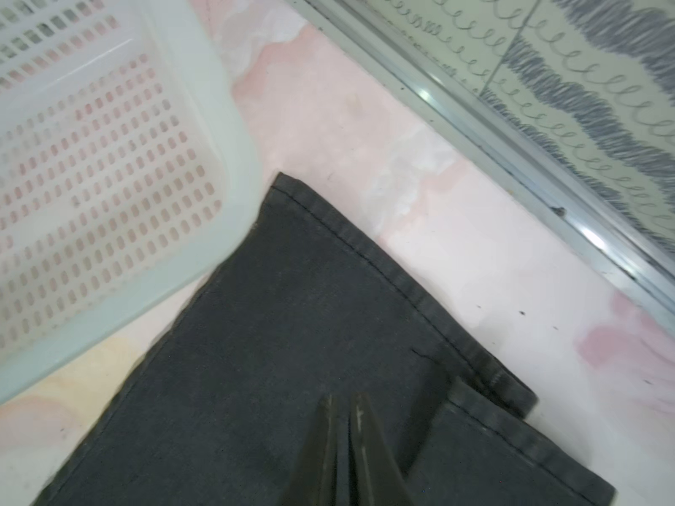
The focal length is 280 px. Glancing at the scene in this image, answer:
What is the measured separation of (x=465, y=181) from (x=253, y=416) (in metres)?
0.225

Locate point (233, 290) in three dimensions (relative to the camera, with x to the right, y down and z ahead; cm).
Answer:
(-7.6, 2.6, 20.8)

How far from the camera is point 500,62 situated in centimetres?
23.4

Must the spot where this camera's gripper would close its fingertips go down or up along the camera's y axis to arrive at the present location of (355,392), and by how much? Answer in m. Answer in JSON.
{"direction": "down", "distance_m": 0.040}

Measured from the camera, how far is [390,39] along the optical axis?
0.272 metres

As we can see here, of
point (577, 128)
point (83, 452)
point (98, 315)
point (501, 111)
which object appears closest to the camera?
point (98, 315)

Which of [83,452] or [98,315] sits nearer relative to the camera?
[98,315]

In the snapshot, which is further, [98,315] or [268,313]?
[268,313]

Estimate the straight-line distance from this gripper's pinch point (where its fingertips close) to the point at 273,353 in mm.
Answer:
118

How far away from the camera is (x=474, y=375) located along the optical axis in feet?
0.638

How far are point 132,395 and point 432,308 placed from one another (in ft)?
0.716

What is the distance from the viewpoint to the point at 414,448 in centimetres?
18.9

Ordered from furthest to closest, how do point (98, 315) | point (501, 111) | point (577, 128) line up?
1. point (501, 111)
2. point (577, 128)
3. point (98, 315)

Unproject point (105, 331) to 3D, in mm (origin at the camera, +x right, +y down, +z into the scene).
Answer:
(-90, 29, 111)

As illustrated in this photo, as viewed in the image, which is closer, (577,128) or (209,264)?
(209,264)

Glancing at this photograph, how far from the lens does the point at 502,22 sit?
0.697 ft

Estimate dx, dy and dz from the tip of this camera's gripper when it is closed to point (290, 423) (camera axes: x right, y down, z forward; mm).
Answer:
(-33, 59, 99)

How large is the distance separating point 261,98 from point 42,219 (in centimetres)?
19.8

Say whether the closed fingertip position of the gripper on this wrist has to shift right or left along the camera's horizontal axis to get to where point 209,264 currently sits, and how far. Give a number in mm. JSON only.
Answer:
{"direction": "left", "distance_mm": 52}

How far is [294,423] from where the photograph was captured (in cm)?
19.5

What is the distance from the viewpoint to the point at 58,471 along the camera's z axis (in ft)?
0.642

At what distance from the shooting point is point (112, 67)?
0.249m

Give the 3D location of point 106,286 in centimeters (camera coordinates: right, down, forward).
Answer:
(-17.4, 2.4, 21.5)

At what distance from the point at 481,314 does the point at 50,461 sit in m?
0.317

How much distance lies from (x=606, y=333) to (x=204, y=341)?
0.934 feet

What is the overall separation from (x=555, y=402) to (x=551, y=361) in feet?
0.081

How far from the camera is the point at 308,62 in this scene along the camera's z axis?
9.61 inches
